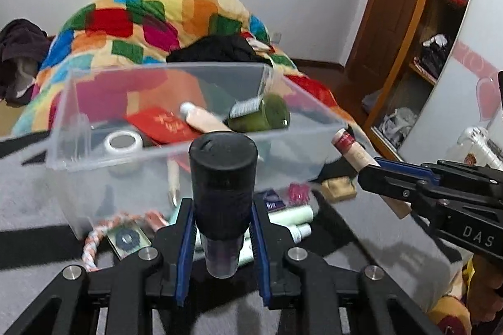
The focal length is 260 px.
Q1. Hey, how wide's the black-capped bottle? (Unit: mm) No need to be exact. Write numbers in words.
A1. Twenty-four millimetres.

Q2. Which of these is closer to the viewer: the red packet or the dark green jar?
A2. The dark green jar.

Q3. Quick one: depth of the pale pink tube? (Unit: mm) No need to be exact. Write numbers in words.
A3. Two hundred eighty-five millimetres.

